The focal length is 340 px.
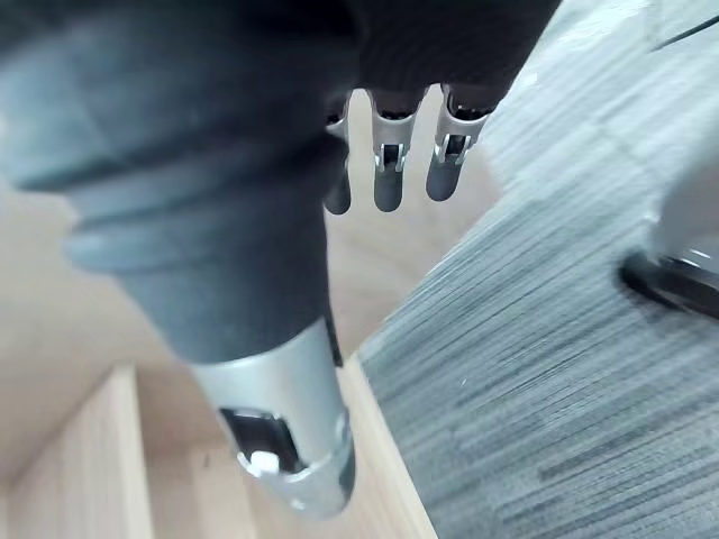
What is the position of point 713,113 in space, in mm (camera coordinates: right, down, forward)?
(521, -239, 471)

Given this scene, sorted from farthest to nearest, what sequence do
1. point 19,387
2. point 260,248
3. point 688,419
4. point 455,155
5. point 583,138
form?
point 583,138
point 688,419
point 19,387
point 455,155
point 260,248

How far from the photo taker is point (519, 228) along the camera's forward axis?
1.963 feet

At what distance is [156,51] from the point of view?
0.03 metres

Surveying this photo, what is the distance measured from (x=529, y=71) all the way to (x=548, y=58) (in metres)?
0.03

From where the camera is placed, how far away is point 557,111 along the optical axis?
0.60 meters

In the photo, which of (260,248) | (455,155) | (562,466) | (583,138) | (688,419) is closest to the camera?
(260,248)

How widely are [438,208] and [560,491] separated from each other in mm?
447

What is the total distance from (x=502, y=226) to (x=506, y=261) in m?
0.07

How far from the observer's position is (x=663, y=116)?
508mm

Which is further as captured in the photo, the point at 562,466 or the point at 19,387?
the point at 562,466

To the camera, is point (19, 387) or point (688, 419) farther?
point (688, 419)

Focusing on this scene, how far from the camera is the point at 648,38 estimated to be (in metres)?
0.54

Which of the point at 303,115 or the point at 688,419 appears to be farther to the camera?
the point at 688,419

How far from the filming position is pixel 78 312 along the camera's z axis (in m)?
0.32

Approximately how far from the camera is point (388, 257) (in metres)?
0.52

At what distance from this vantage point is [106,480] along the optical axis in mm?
329

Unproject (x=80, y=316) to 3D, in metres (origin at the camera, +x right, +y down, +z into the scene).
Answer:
(-0.249, 0.032, 0.318)

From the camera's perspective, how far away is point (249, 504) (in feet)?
2.35

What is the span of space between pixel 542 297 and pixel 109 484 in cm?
61.4

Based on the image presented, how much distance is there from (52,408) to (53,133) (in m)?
0.49

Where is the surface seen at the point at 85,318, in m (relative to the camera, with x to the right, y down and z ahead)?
(-0.248, 0.035, 0.323)

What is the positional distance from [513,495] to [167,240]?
0.65 metres
